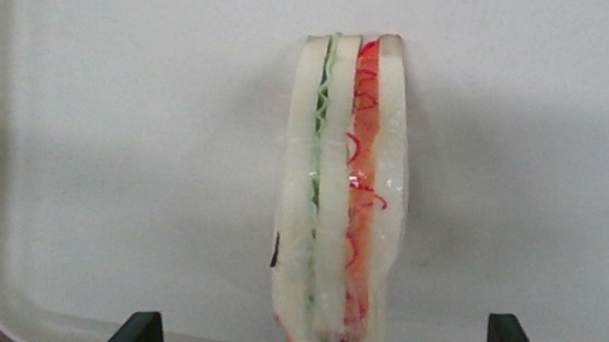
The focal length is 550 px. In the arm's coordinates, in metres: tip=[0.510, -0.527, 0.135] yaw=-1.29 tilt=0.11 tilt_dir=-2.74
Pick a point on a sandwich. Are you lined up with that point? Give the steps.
Sandwich: at (340, 209)
Where the gripper would land: (336, 244)
Gap right in the picture ~ 0.002 m
Gap up in the picture ~ 0.011 m
Picture right, in the arm's axes = (cos(yaw), sin(yaw)) = (cos(-1.29), sin(-1.29)) = (0.277, -0.961)
Picture up, in the arm's axes = (-sin(yaw), cos(yaw)) = (0.961, 0.277)
Move = gap right * picture right + gap up * picture up = 0.002 * (0.277, -0.961) + 0.011 * (0.961, 0.277) = (0.011, 0.001) m
Goal = tip + move = (0.510, -0.527) + (0.011, 0.001) = (0.521, -0.526) m
Length of the move = sqrt(0.011**2 + 0.001**2) = 0.011 m
Lined up (within 0.02 m)? 0.011 < 0.02, so yes
